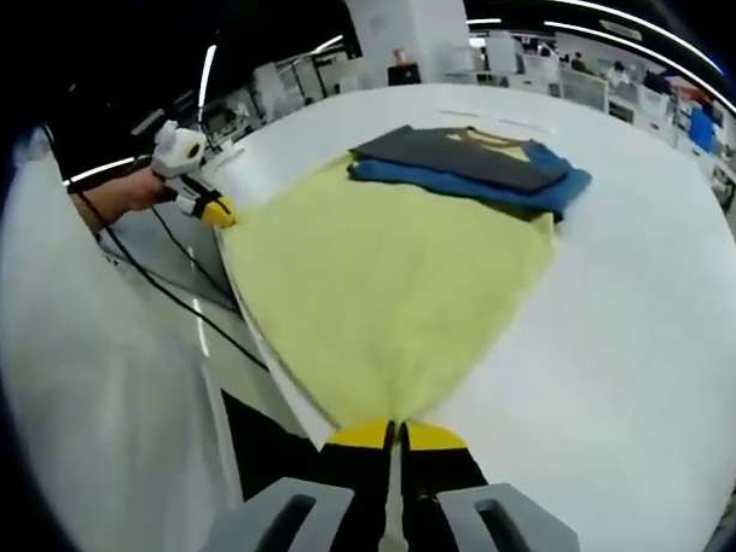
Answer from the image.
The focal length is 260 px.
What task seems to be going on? Folding or spreading out clothes
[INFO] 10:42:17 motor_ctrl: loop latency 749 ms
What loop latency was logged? The logged loop latency was 749 ms.
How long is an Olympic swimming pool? 50 metres
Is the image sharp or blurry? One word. Blurry
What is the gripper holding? The corner of a yellow cloth
8 centimeters — is the spot at (488, 320) closer than that to the camera? Yes or no? No
